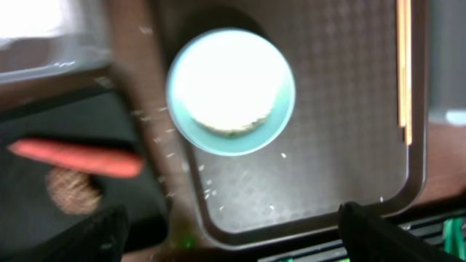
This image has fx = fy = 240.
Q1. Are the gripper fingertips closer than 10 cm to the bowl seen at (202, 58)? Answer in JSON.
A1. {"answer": false}

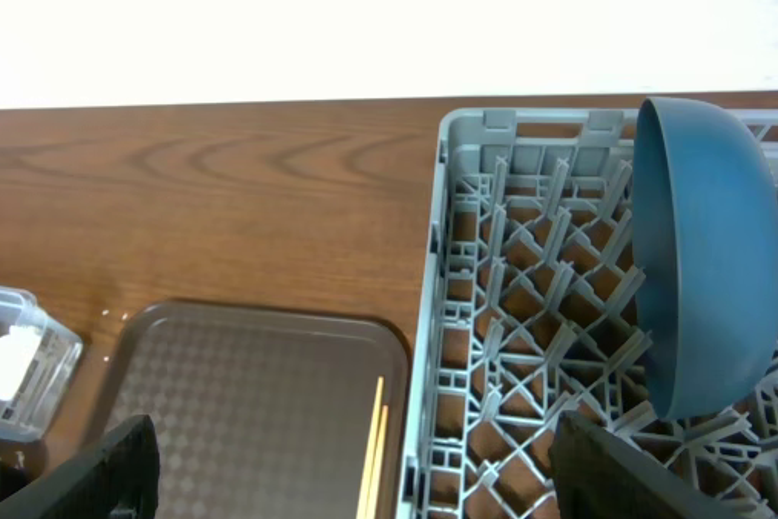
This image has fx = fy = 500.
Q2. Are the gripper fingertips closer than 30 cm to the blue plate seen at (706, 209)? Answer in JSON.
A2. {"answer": true}

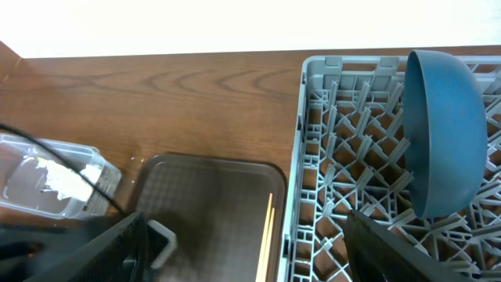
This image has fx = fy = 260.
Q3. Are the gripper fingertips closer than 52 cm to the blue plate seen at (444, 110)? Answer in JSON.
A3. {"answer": true}

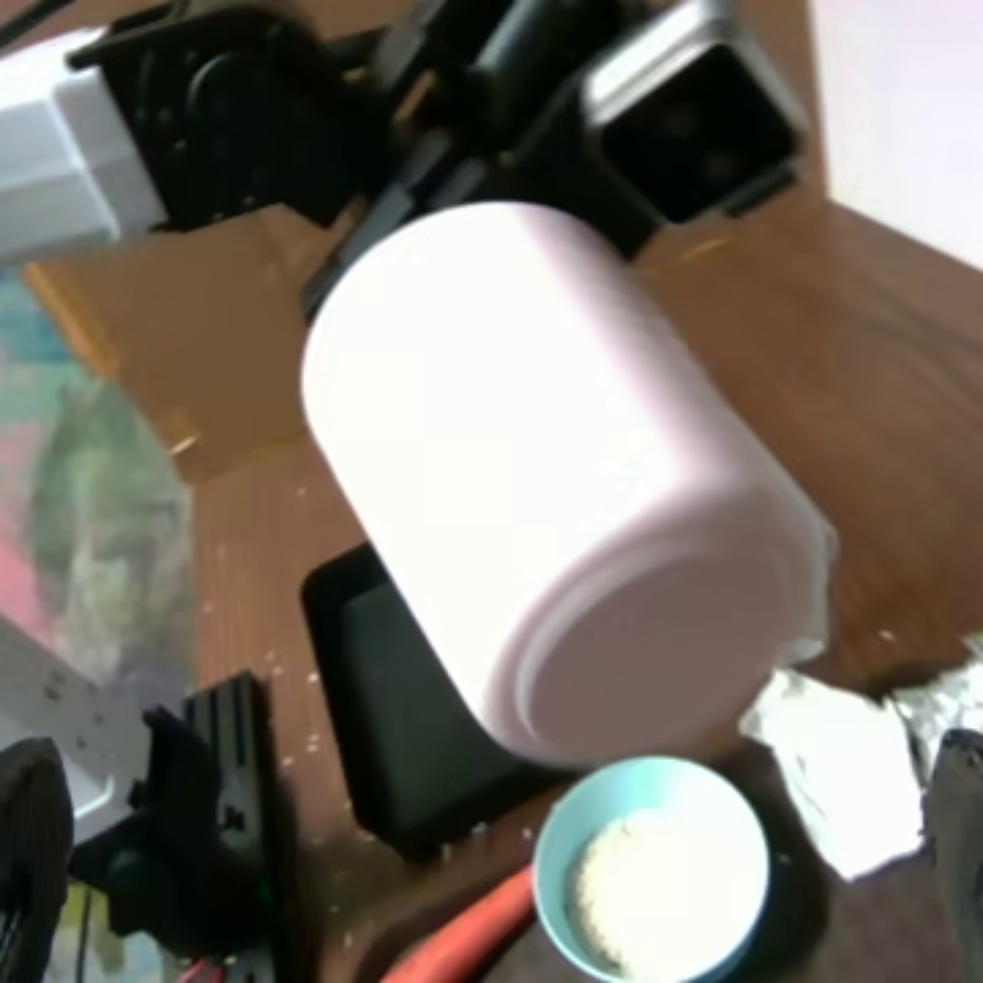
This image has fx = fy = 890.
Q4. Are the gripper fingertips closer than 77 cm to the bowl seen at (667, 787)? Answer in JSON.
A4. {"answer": true}

